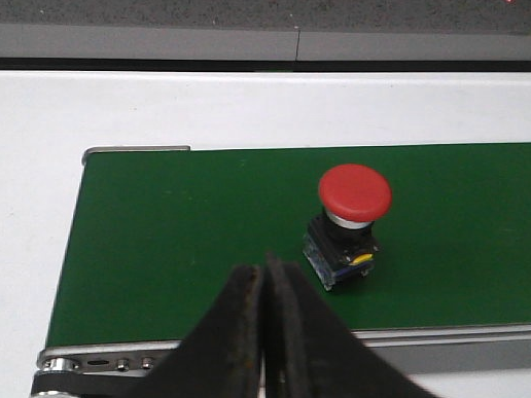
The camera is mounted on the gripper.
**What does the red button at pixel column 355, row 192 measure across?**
3.7 centimetres

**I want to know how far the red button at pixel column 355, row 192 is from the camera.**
26.0 centimetres

